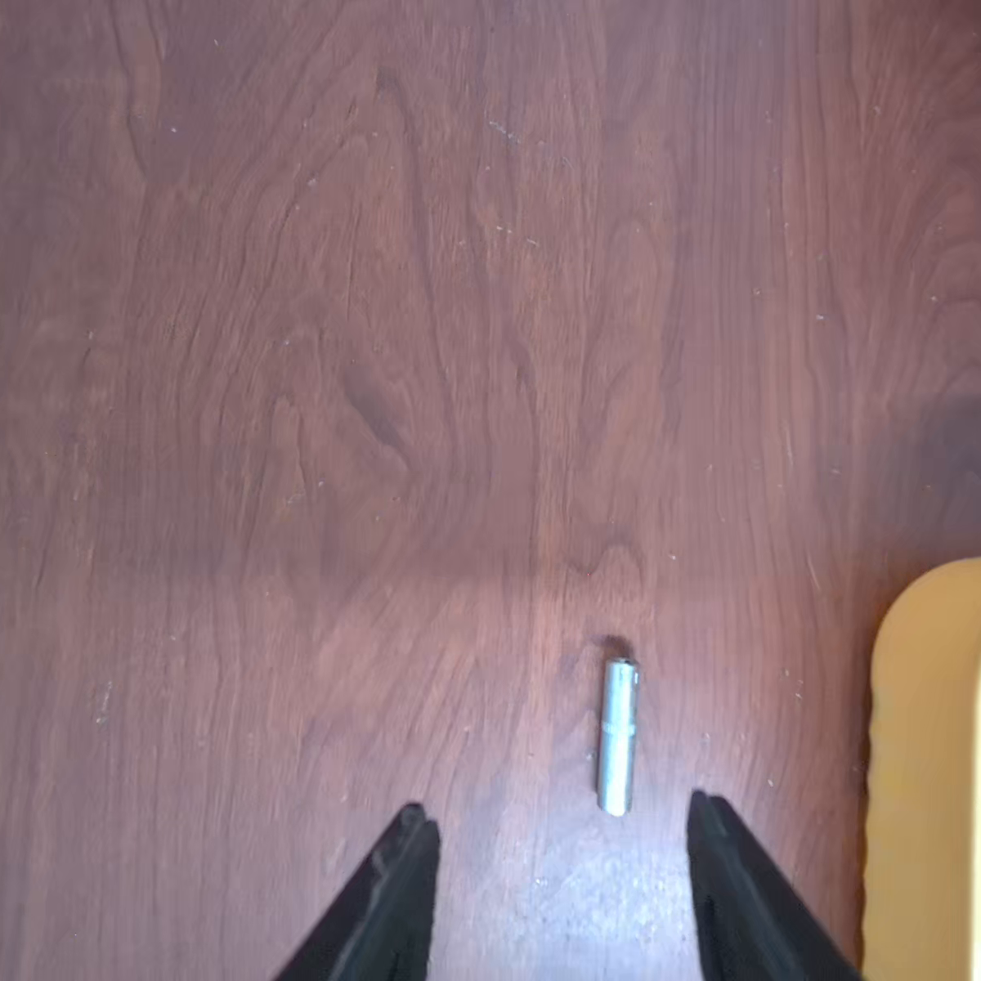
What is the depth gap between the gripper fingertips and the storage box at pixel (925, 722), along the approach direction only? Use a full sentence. Moving straight along its axis, the tool tip reaches the level of the storage box at pixel (925, 722) after 5.4 cm.
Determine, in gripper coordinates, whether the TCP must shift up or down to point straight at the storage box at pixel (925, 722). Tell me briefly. Go down.
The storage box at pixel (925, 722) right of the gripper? Yes
